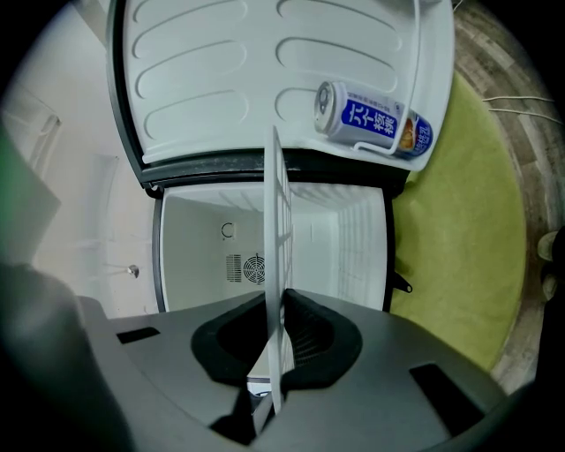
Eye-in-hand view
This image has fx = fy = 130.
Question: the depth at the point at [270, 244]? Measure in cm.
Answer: around 9.2 cm

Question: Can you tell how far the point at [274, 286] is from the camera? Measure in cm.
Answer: around 8.8 cm

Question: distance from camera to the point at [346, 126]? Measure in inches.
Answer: around 3.4 in

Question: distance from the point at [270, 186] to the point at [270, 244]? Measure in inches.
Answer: around 1.7 in

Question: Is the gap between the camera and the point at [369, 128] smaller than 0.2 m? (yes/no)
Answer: yes

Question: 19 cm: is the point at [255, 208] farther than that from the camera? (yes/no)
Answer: yes

